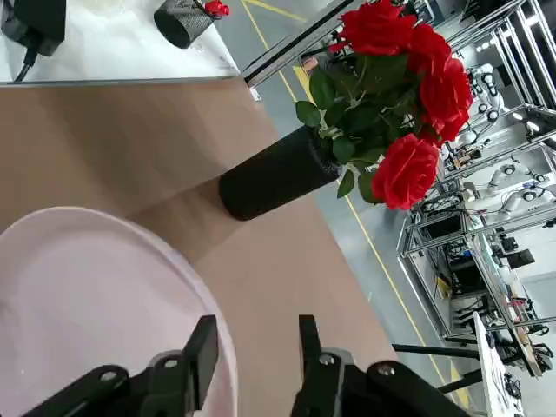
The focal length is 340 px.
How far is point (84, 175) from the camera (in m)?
0.39
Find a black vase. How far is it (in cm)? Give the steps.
Pixel: (294, 167)
Opposite edges: (264, 149), (290, 201)
Apparent size = √((290 − 264)² + (201 − 149)²) = 58 px
True size ≈ 9.0 cm
Depth = focal length × true size / apparent size = 340 × 9.0 / 58 = 52.8 cm
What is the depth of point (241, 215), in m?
0.57
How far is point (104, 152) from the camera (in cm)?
42.4
